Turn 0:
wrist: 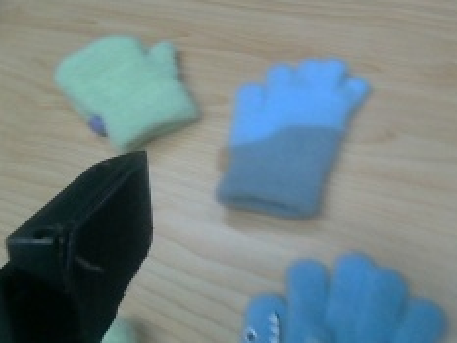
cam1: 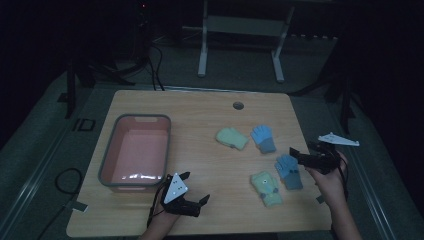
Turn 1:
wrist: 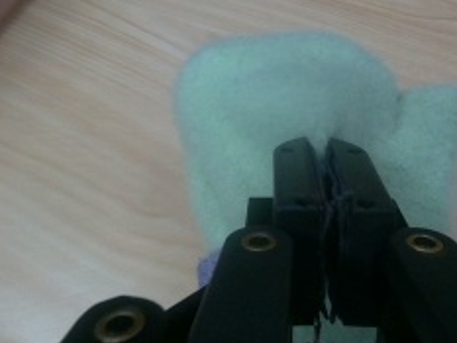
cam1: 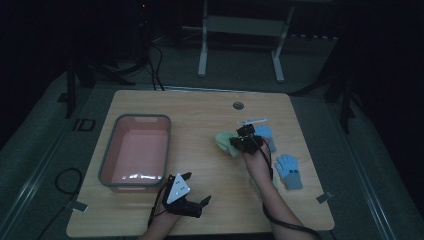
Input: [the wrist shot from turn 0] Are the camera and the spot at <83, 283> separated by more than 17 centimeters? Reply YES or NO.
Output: NO
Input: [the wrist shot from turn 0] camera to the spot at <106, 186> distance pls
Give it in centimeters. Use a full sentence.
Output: The camera sees the spot at <106, 186> at a depth of 7.8 centimeters.
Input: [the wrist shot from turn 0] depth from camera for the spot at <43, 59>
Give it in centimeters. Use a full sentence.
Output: The spot at <43, 59> is at a depth of 38.0 centimeters.
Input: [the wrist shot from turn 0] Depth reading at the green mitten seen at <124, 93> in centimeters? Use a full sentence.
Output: From the lens, the green mitten seen at <124, 93> is about 30.1 centimeters away.
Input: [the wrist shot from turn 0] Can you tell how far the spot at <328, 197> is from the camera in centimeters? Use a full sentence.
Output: The estimated depth of the spot at <328, 197> from the camera is 24.3 centimeters.
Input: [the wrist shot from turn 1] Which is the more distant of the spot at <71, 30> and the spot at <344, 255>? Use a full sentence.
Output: Of the pair the spot at <71, 30> and the spot at <344, 255>, the one farther out is the spot at <71, 30>.
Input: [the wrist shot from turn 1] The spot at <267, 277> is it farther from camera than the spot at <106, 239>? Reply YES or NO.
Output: NO
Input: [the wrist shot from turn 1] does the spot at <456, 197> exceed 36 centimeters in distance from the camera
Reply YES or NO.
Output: NO
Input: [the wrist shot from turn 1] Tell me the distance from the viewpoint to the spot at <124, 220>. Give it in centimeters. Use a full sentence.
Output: The spot at <124, 220> has a depth from the camera of 19.7 centimeters.
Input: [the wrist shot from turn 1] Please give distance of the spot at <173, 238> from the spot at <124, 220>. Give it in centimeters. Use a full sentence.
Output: The spot at <173, 238> and the spot at <124, 220> are 2.5 centimeters apart.
